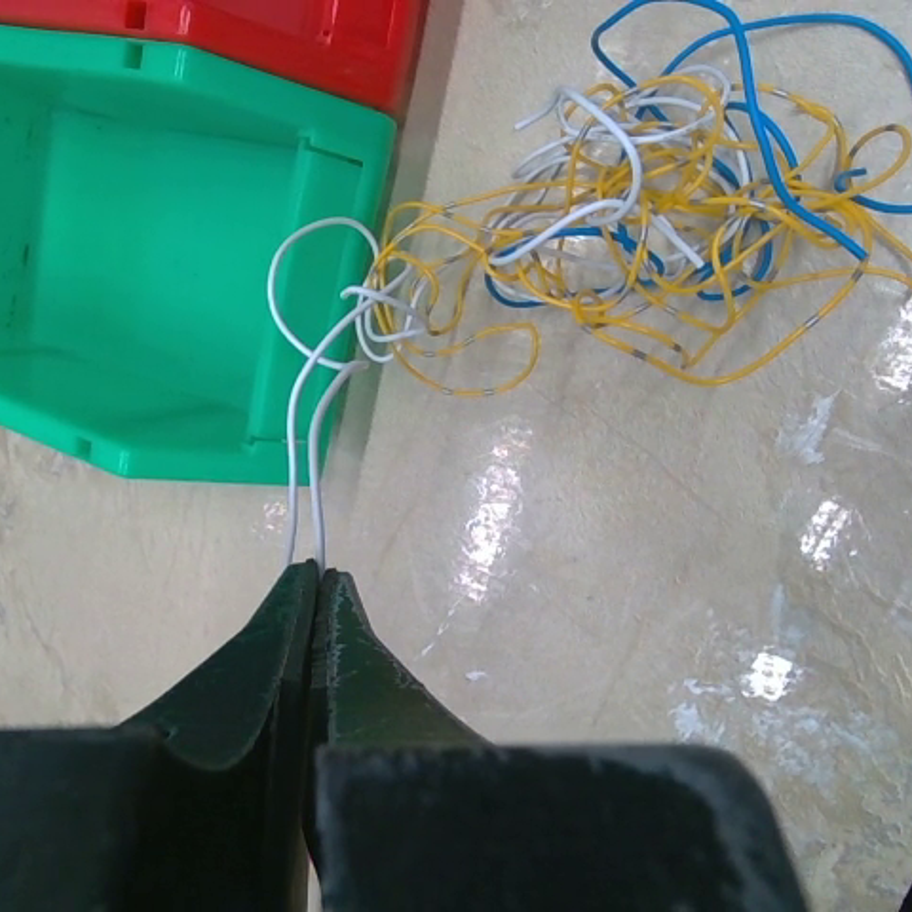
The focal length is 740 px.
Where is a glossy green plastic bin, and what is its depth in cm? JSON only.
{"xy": [67, 208], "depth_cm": 31.2}
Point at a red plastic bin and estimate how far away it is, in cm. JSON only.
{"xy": [350, 48], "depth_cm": 21.1}
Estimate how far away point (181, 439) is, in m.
0.238
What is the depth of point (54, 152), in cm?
30.9
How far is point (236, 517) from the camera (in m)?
0.303
